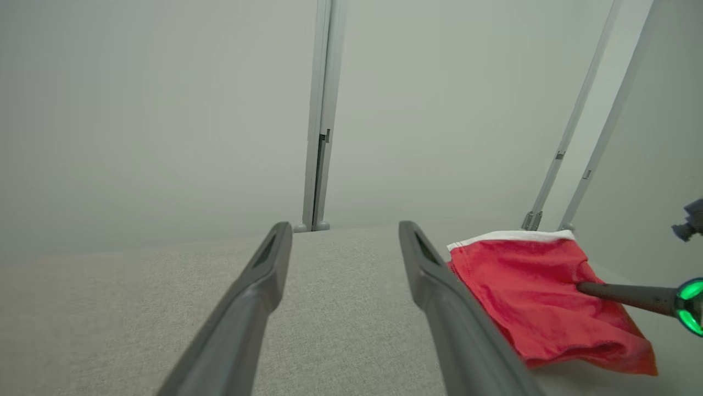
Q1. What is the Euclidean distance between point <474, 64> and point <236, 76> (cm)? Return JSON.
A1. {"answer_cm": 66.4}

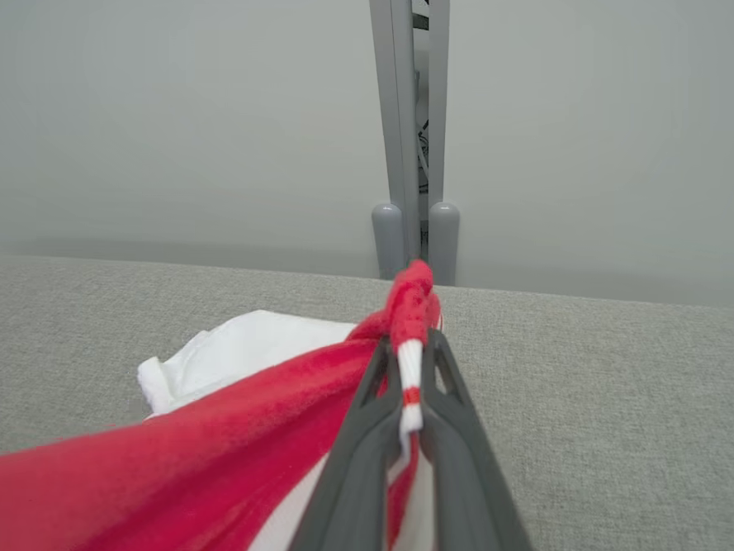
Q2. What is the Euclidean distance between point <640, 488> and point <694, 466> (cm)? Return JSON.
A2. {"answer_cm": 2.6}

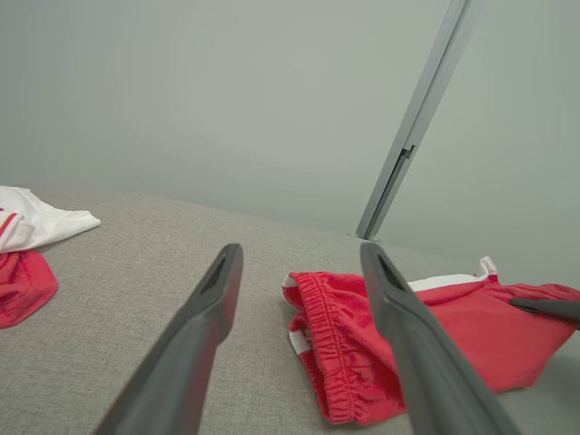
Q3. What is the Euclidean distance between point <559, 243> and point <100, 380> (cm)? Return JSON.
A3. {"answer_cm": 117.4}

